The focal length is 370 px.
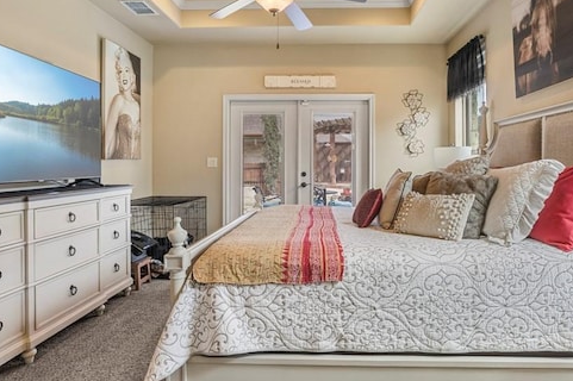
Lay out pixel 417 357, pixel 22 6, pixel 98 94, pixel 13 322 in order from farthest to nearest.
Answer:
1. pixel 98 94
2. pixel 22 6
3. pixel 13 322
4. pixel 417 357

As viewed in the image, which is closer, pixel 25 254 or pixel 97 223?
pixel 25 254

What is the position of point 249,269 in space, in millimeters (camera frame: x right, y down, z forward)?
(-151, 331, 1620)

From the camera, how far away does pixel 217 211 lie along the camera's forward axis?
4915 mm

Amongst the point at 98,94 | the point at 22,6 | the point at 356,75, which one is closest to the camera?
the point at 22,6

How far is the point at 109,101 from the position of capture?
3.86 m

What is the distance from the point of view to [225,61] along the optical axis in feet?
15.6

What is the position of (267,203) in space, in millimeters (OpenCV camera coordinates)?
(-235, 155, 4921)

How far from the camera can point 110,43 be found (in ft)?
12.4

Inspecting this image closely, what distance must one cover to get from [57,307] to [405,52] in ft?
14.2

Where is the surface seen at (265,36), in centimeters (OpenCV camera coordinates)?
(-24, -181, 432)

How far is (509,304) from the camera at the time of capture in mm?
1534

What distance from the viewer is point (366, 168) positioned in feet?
15.6

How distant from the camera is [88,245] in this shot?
2.80m

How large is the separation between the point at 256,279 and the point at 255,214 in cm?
124

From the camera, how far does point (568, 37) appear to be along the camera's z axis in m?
2.14

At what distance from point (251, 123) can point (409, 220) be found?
3.24 meters

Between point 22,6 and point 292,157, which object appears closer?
point 22,6

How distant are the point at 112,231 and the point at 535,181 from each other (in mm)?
2942

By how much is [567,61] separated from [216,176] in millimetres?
3846

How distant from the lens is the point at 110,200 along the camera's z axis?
3041 millimetres

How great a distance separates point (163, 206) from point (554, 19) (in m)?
4.12

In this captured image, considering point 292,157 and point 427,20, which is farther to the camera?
point 292,157
